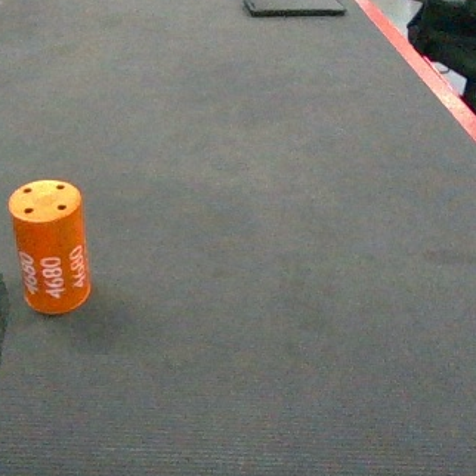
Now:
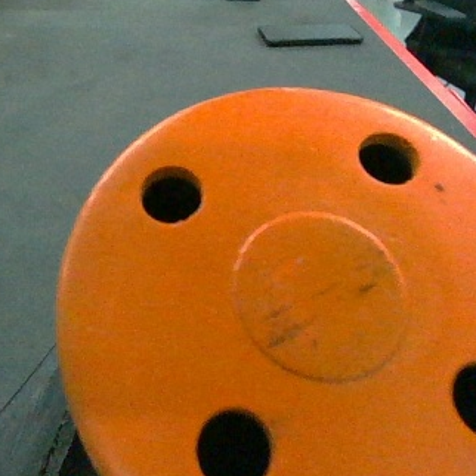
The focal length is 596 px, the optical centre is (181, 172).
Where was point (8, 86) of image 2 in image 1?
out of view
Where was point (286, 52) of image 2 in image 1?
[268, 21]
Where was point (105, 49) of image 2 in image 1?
[93, 16]
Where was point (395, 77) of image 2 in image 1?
[372, 46]
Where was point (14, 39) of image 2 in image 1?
[6, 5]
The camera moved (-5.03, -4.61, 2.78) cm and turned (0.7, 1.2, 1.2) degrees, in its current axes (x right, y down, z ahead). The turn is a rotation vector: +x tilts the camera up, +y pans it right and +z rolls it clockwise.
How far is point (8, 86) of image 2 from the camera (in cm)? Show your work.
Same point in image 1: out of view, so can't triangulate
Depth by eye ≈ 82.6 cm
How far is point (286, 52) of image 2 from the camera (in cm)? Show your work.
Same point in image 1: (268, 21)
Lens distortion: small
With the camera's turn undone = (268, 21) rotated by (-0.7, -1.2, -1.2) degrees = (252, 27)
Parallax in x = 252 − 286 = -34 px
Pixels from centre = 252 − 181 = 71 px
Depth = (focal length × move right − pixels from centre × move ahead) ÷ parallax = (596 × (-5.03) − 71 × 2.78) ÷ (-34) = (-2997.88 − 197.38) ÷ (-34) = -3195.26 ÷ (-34) = 94.0 cm
